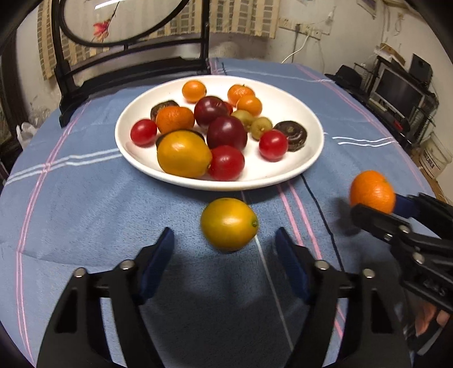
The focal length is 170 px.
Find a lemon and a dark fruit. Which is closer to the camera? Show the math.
Lemon: at (228, 221), depth ≈ 10.7 cm
Dark fruit: at (227, 130), depth ≈ 15.3 cm
Compare the depths: 10.7 < 15.3
Closer to the camera: lemon
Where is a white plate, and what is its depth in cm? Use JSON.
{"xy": [280, 106], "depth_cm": 24.7}
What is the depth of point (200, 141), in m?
0.123
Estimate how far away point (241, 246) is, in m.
0.110
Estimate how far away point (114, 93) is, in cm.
30.2
